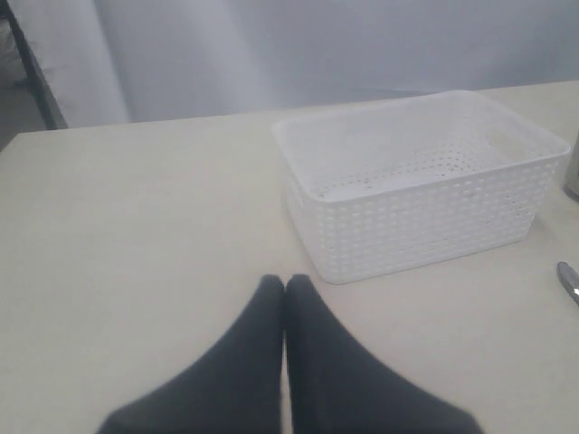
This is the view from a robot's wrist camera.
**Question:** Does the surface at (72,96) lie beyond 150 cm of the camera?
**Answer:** No.

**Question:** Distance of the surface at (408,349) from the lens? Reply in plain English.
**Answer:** Depth: 31.6 cm.

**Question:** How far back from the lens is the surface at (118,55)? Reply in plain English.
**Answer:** That's 90.9 cm.

